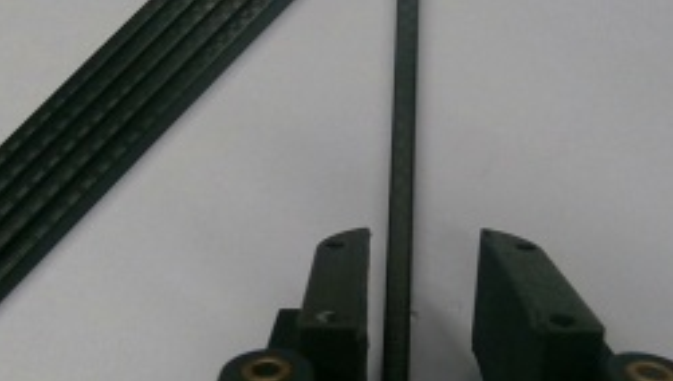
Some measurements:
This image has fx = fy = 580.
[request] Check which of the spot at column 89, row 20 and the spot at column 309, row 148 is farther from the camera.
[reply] the spot at column 89, row 20
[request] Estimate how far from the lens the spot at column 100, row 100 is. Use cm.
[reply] 15.1cm
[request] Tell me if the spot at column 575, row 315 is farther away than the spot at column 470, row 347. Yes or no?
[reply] no
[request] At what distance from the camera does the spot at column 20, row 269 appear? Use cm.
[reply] 13.2cm
